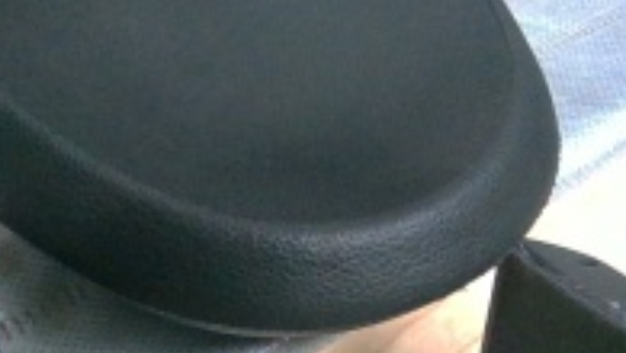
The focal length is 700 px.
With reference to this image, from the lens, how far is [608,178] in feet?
0.494

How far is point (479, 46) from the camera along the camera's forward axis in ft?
0.365

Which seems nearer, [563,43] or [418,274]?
[418,274]

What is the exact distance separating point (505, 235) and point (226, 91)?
0.040 metres

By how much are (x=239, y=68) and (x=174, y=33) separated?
1.1cm

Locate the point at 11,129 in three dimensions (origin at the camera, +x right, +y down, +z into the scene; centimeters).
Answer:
(-3.9, -0.6, 8.5)

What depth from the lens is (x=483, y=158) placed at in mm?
99

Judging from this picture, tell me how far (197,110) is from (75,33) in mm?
22

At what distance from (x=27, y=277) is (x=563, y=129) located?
0.338 ft

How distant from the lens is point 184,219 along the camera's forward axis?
0.082 meters

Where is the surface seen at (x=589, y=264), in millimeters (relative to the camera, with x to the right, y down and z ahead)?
(32, 11, 90)

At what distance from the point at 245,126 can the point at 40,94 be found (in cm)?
2.8

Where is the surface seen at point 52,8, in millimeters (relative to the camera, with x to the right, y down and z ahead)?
(-38, -25, 99)

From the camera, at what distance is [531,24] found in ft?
0.561

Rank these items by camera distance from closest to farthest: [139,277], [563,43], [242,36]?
1. [139,277]
2. [242,36]
3. [563,43]

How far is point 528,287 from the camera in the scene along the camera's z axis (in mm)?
88

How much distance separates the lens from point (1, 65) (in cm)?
9.0

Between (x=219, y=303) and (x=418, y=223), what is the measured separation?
0.027m

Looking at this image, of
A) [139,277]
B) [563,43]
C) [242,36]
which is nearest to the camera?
[139,277]

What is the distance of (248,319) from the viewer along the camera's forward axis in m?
0.085

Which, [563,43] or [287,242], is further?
[563,43]

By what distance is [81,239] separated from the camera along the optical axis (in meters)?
0.084
